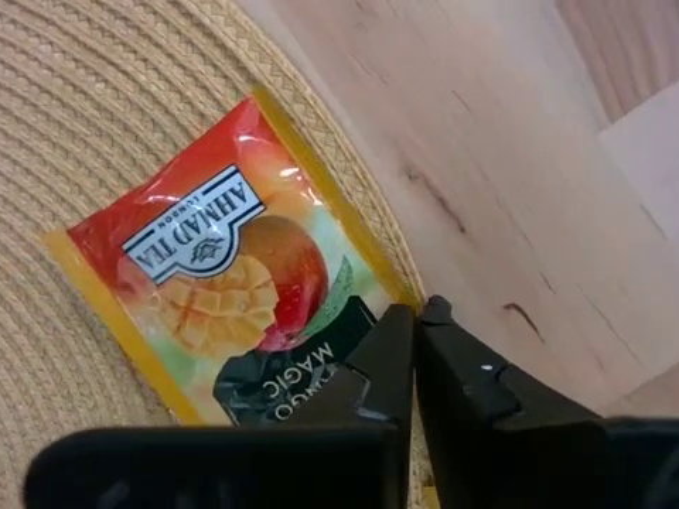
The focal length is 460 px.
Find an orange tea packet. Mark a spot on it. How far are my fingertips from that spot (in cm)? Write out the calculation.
Where the fingertips would meet: pixel (422, 333), depth ≈ 10.9 cm
Orange tea packet: pixel (229, 270), depth ≈ 10.8 cm
Ahead = object depth - fingertip depth = 10.8 - 10.9 = -0.1 cm
Right of the fingertips ≈ -4.5 cm
Down from the fingertips ≈ -1.5 cm
Total distance = √(ahead² + right² + down²) = √((-0.1)² + (-4.5)² + (-1.5)²) = 4.7 cm
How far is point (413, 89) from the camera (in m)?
0.109
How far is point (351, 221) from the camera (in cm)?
10.7
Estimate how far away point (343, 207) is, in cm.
10.7
